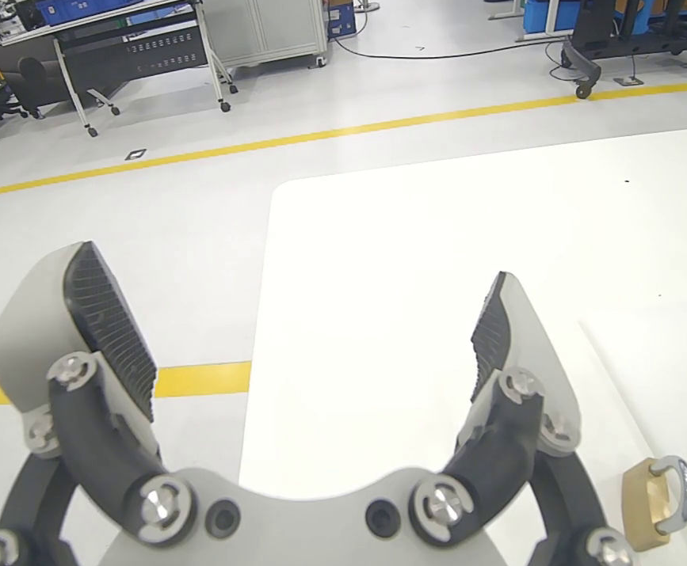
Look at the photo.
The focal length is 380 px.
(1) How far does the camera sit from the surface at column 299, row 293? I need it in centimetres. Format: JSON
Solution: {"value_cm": 37.5}
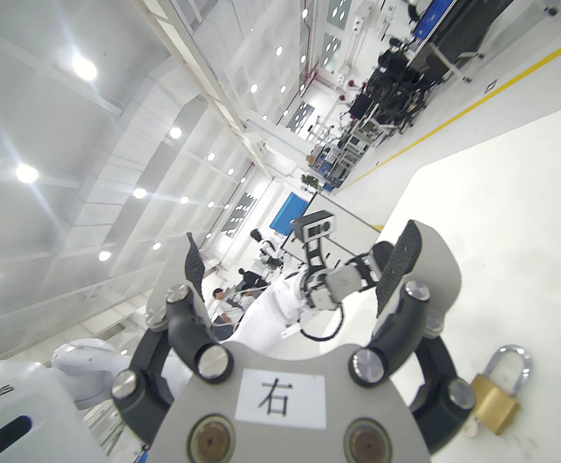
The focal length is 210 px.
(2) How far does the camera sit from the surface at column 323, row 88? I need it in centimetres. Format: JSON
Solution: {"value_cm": 599.1}
